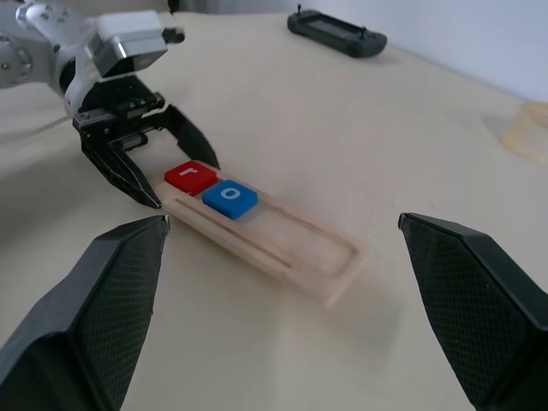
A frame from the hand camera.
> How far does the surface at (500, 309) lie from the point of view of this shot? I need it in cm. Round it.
6 cm
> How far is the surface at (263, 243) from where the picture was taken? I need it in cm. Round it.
24 cm
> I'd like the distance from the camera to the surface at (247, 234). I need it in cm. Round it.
24 cm
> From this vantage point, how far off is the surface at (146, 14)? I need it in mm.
225 mm
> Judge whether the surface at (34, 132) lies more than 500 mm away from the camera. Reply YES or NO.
NO
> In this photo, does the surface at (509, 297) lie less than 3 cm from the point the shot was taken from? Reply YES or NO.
NO
